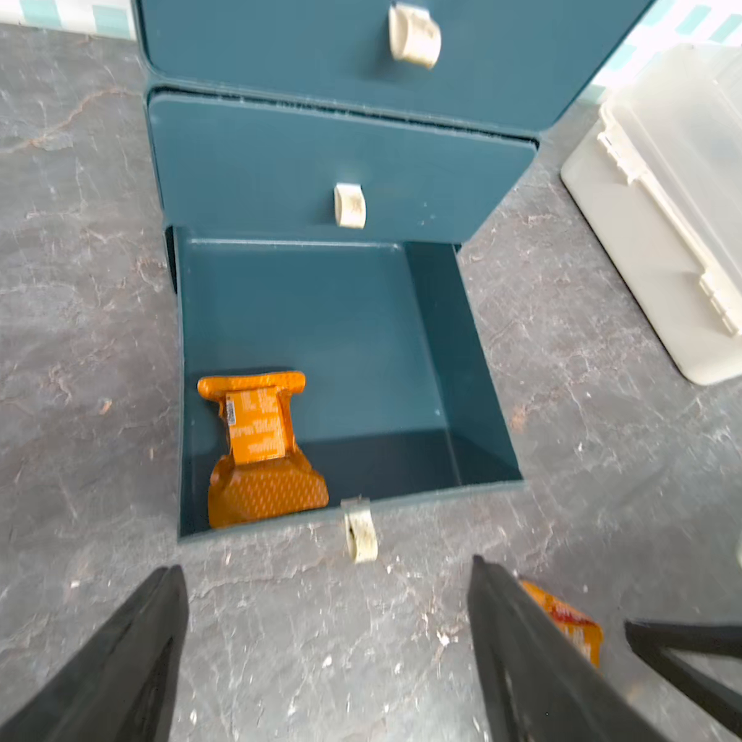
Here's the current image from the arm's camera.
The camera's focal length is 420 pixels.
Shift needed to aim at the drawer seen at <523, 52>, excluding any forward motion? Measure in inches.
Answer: right 3.3 and up 4.6
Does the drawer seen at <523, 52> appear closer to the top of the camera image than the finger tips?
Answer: yes
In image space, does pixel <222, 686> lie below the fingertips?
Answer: yes
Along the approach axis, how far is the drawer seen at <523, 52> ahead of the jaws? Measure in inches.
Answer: 5.6
